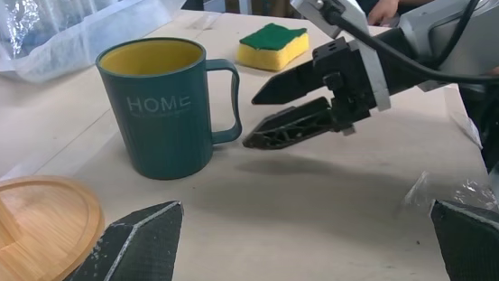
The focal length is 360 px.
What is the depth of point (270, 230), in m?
0.251
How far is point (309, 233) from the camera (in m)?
0.250
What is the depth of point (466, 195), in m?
0.281
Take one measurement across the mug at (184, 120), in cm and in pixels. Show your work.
True span ≈ 11.0 cm
Edge pixels: (155, 38), (202, 168)
Apparent span = √((202 − 155)² + (168 − 38)²) = 138 px
